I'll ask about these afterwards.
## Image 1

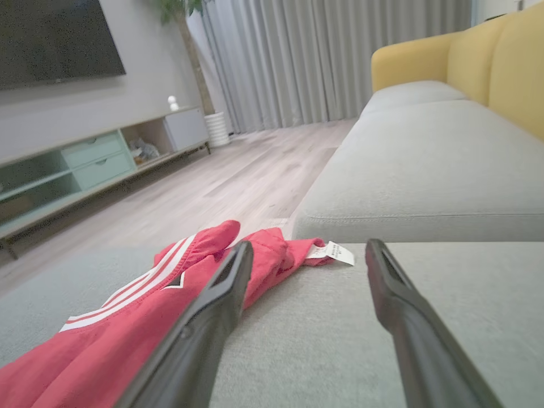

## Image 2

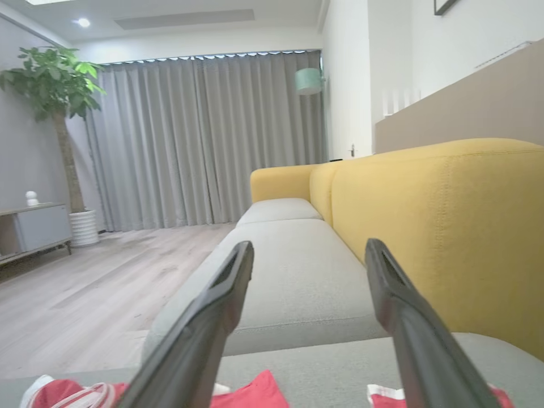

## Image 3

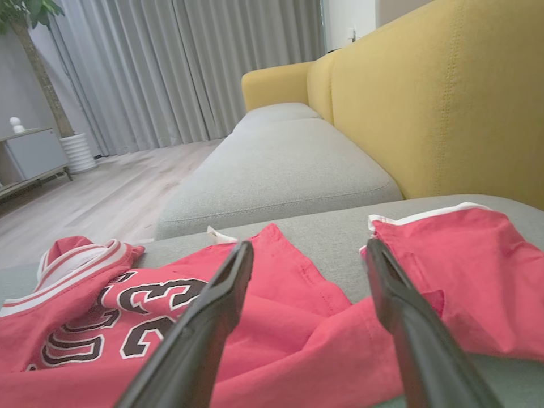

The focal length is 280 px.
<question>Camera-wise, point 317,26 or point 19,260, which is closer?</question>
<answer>point 19,260</answer>
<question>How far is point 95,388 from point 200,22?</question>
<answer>roughly 3.69 meters</answer>
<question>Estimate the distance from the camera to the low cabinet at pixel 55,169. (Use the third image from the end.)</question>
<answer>roughly 1.96 meters</answer>
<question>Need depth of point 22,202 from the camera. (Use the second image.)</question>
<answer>roughly 2.70 meters</answer>
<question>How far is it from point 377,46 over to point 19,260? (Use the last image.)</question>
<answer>roughly 1.72 meters</answer>
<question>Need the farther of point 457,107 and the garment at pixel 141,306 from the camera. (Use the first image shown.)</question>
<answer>point 457,107</answer>
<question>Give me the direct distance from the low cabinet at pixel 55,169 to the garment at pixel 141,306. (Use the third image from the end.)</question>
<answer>roughly 2.16 meters</answer>
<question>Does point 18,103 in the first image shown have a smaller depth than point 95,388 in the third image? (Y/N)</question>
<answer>N</answer>
